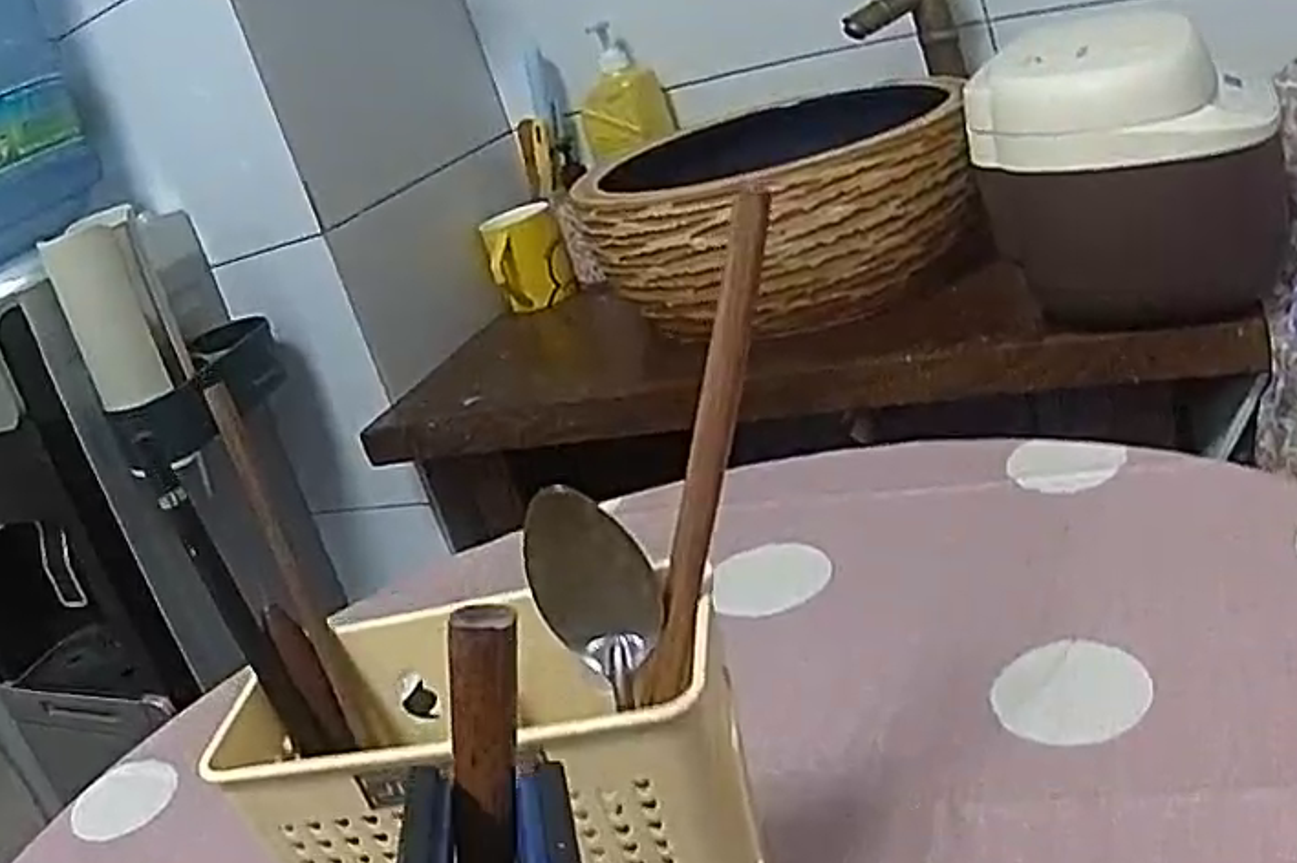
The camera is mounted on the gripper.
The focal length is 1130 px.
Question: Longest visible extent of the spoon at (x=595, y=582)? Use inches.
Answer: around 2.1 inches

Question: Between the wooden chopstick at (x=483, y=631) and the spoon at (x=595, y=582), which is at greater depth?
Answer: the spoon

